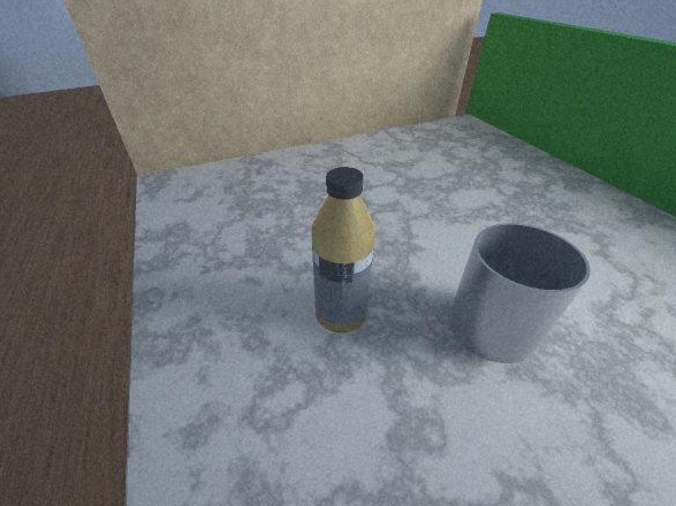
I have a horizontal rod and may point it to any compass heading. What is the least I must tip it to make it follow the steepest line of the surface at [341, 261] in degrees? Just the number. 90
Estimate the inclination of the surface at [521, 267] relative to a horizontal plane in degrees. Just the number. 90
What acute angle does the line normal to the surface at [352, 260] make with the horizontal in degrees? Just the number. 0
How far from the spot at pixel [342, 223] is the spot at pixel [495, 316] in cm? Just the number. 16.0
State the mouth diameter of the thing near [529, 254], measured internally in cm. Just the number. 8.5
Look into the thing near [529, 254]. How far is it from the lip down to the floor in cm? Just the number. 10.3
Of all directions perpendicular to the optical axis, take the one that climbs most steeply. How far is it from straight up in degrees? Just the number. 41
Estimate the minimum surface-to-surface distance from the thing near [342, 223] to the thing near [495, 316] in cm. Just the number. 8.9
